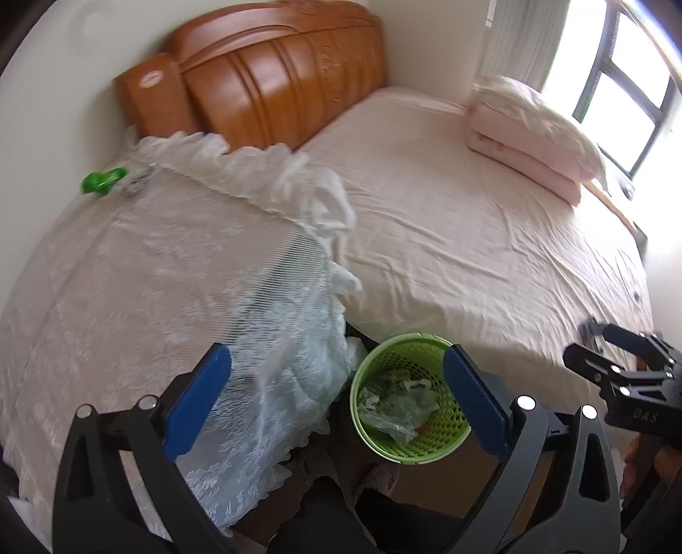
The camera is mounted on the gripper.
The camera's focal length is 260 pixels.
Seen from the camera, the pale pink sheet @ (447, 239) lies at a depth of 68.7 cm.
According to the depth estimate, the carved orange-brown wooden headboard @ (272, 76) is 60.6 cm from the camera.
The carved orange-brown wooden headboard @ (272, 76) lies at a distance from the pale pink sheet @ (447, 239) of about 71.7 cm.
